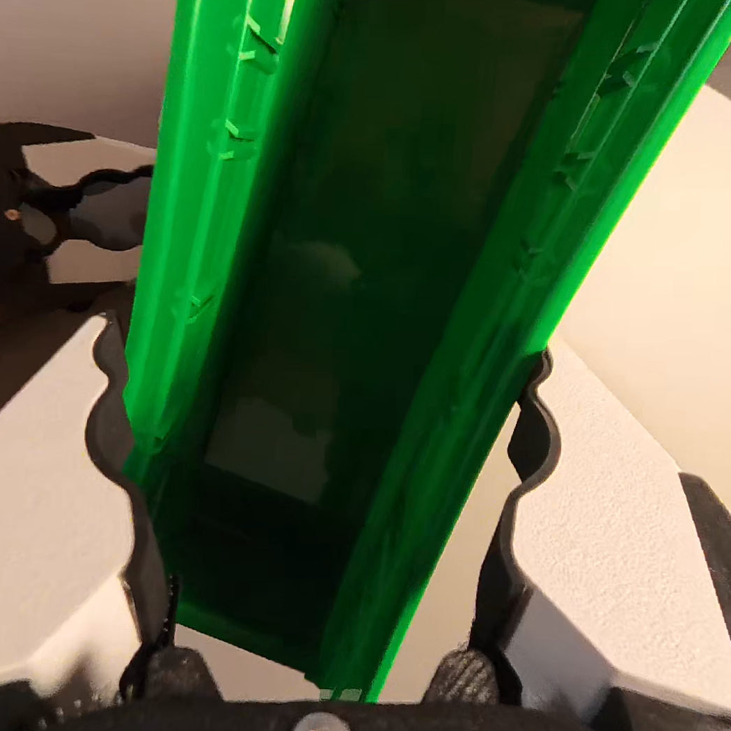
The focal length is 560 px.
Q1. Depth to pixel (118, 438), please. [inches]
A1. 4.0 in.

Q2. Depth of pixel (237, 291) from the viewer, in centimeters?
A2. 20.3 cm.

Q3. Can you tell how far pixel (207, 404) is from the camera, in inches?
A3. 8.5 in.

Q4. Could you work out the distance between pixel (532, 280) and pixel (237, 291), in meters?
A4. 0.109 m.

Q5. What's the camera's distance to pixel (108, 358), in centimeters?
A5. 11.5 cm.

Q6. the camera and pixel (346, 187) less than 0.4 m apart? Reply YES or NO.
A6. YES.

